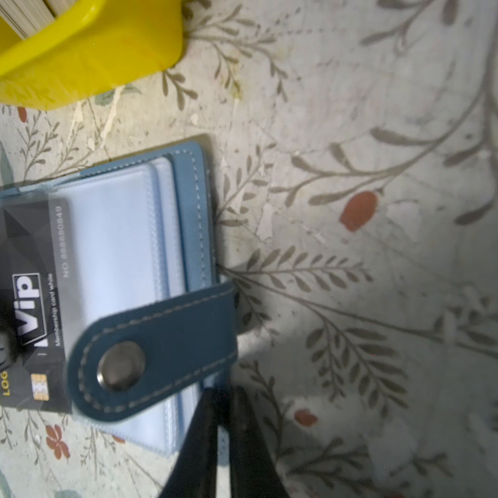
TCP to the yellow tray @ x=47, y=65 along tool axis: 29 mm
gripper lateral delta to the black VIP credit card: left: 85 mm
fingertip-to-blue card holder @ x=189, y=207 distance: 63 mm
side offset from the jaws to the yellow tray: left: 52 mm
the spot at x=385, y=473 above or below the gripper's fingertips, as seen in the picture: below
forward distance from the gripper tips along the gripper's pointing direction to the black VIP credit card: 32 mm
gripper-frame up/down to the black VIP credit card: up: 15 mm
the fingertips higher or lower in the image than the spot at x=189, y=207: lower
